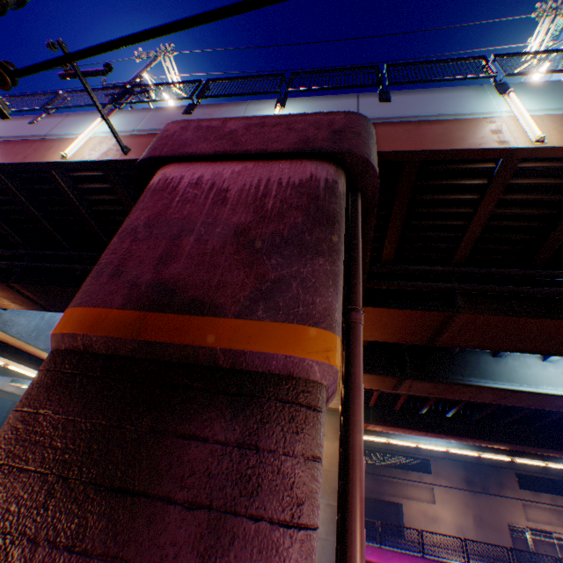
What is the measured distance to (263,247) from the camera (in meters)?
3.40

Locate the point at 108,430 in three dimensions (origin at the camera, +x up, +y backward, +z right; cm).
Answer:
(-130, -246, -151)

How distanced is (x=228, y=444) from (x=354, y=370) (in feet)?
4.62

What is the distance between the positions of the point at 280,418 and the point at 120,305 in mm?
2146

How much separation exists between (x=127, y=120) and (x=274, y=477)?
9.19 m

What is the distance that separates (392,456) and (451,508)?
7.58 metres

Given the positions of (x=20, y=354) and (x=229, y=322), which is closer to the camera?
(x=229, y=322)

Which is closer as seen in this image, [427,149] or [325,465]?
[427,149]

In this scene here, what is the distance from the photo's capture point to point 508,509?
107 feet

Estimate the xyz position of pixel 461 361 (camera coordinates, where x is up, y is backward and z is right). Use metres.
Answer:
(-3.27, -11.55, 7.38)

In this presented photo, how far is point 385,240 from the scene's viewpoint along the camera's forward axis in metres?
7.22

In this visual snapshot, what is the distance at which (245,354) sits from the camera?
2.66 meters

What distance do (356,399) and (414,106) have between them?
6.57 metres

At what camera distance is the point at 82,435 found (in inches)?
96.9

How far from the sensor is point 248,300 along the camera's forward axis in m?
2.99

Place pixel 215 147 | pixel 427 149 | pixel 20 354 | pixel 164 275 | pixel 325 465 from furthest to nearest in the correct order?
pixel 325 465
pixel 20 354
pixel 427 149
pixel 215 147
pixel 164 275

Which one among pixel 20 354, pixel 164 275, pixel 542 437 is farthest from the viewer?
pixel 542 437

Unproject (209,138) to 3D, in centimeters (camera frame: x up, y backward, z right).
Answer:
(252, -496, -126)

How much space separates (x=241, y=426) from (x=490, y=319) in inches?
289

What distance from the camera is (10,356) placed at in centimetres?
1328

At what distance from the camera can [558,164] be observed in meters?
5.49

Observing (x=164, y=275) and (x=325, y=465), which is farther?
(x=325, y=465)

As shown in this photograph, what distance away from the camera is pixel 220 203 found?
3994mm
